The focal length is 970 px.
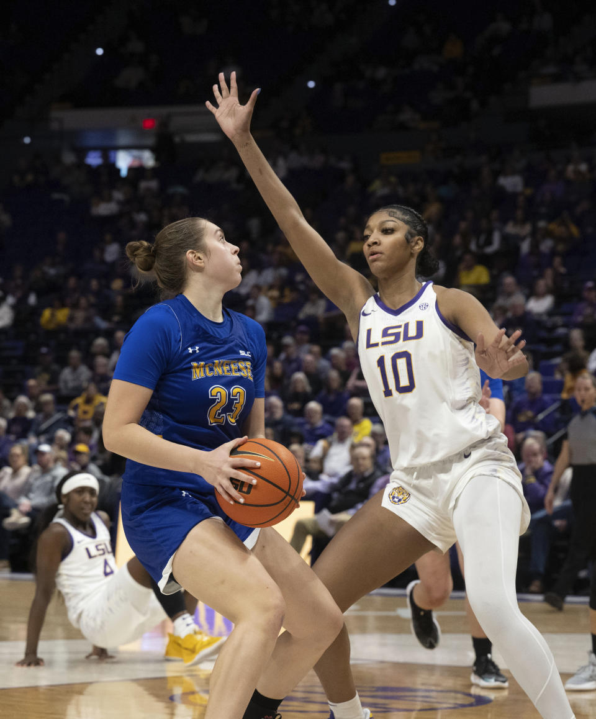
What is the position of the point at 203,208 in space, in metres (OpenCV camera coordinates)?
(-1.90, -3.02, 19.48)

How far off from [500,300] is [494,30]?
842 cm

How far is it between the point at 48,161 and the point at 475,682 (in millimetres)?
18995

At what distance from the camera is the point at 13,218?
68.1 ft

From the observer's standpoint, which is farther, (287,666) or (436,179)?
(436,179)

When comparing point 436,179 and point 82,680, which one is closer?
point 82,680

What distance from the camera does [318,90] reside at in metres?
21.0

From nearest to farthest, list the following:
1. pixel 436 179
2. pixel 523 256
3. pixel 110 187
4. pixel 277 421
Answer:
pixel 277 421
pixel 523 256
pixel 436 179
pixel 110 187

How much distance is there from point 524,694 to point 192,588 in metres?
2.88

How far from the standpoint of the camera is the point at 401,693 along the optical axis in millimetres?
5191

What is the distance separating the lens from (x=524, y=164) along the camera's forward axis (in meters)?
17.0

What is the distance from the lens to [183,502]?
321 cm

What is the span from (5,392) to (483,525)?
13.9 metres

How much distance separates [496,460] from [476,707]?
6.10ft

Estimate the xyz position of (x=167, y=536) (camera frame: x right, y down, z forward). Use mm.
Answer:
(-420, 568, 3119)

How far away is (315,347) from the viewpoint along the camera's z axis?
13375 mm

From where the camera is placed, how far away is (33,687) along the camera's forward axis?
5301 mm

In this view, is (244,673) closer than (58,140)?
Yes

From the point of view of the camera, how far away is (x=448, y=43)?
1994cm

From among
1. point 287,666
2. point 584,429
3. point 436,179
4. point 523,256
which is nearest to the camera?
point 287,666

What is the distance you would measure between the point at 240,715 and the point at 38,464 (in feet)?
30.8

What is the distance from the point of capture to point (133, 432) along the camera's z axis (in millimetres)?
3059

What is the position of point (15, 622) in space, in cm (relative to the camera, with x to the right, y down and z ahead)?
(-232, 216, 796)
